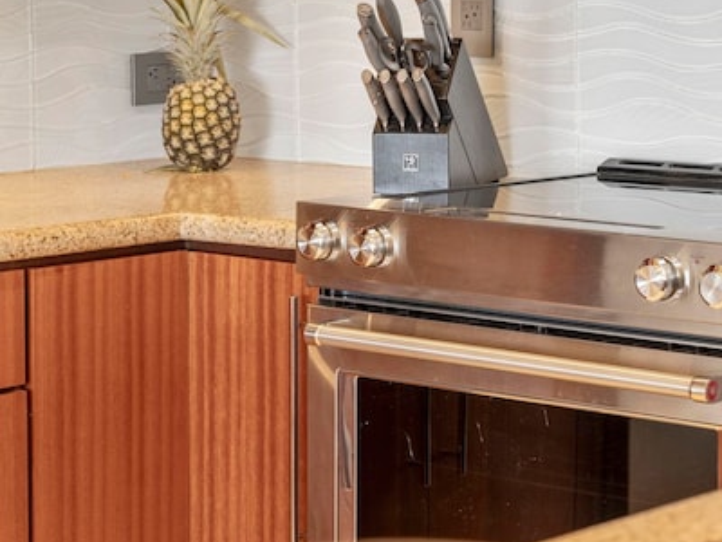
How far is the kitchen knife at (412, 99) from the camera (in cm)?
277.1
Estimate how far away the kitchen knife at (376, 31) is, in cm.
274.6
